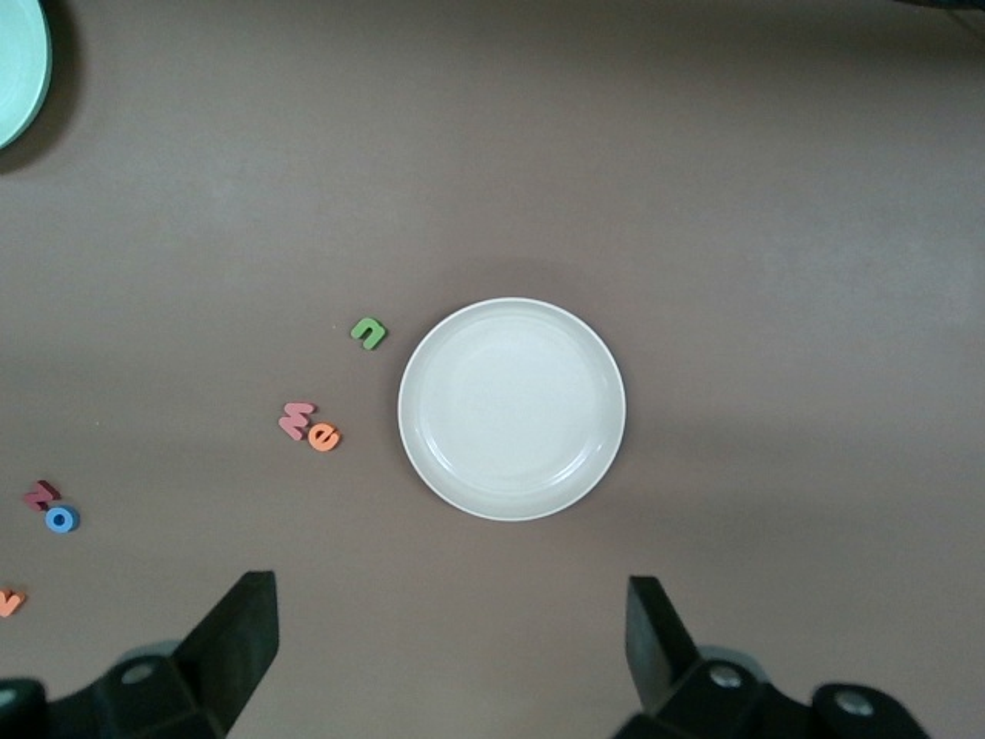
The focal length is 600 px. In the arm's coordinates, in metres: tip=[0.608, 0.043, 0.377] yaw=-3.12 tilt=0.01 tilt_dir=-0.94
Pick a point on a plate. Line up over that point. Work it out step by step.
Plate: at (511, 407)
Where the gripper would land: (482, 393)
Error right in the image ~ 0.026 m
Error up in the image ~ -0.013 m
Image right, in the arm's axes = (cos(yaw), sin(yaw)) = (cos(-3.12), sin(-3.12)) = (-1.000, -0.022)
Image up, in the arm's axes = (-sin(yaw), cos(yaw)) = (0.022, -1.000)
Move = error right * image right + error up * image up = 0.026 * (-1.000, -0.022) + (-0.013) * (0.022, -1.000) = (-0.026, 0.012) m
New position = tip + move = (0.608, 0.043) + (-0.026, 0.012) = (0.582, 0.055) m
Length of the move = sqrt((-0.026)**2 + 0.012**2) = 0.029 m
Lined up already (within 0.02 m)? 0.029 >= 0.02, so no
